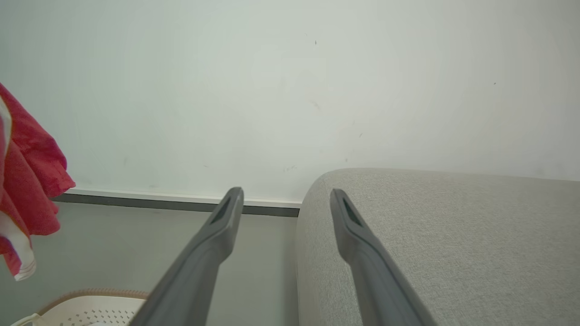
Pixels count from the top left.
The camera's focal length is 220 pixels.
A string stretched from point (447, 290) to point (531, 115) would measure 81.6 centimeters.
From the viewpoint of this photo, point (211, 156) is 74.7 centimeters away.
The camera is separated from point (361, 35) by 57.5 centimeters.
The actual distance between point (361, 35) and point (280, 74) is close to 23.7 centimeters.
